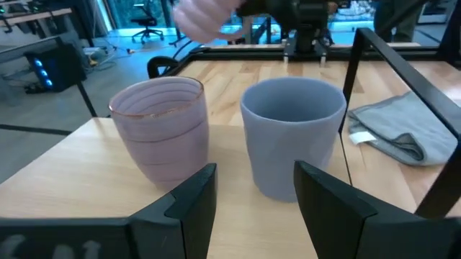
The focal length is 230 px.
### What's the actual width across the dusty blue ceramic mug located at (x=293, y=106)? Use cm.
7.8

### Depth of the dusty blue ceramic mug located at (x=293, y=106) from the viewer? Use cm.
24.5

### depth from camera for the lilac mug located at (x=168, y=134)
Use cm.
19.7

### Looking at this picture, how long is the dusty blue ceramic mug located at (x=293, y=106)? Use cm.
12.5

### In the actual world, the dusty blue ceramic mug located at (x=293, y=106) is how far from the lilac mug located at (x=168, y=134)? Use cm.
13.1

